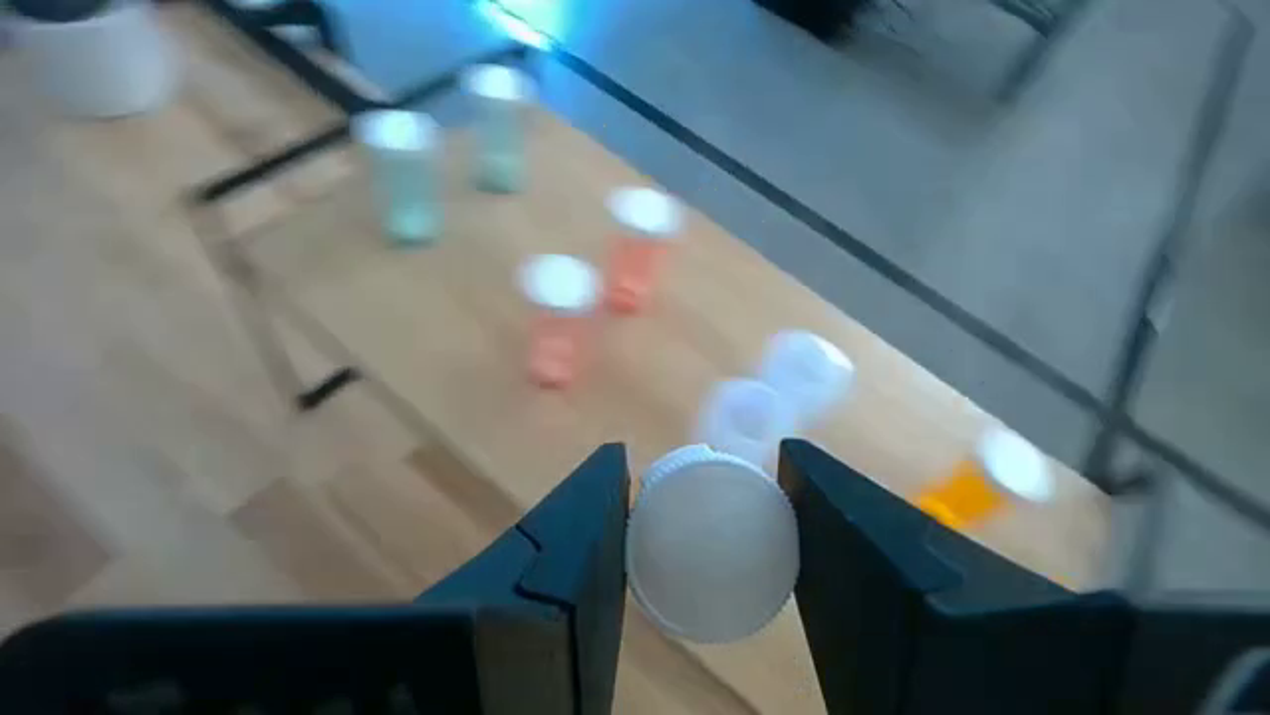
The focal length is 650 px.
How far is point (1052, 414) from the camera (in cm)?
174.1
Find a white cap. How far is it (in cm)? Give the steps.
Location: (711, 529)
Endpoints: (682, 636), (743, 461)
Apparent size = sqrt((743 - 682)^2 + (636 - 461)^2) = 185 px
Real size ≈ 2.6 cm
Depth = focal length * real size / apparent size = 650 * 2.6 / 185 = 9.1 cm
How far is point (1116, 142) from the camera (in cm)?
262.4
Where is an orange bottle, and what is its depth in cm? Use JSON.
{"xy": [641, 207], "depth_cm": 28.0}
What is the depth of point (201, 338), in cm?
42.4
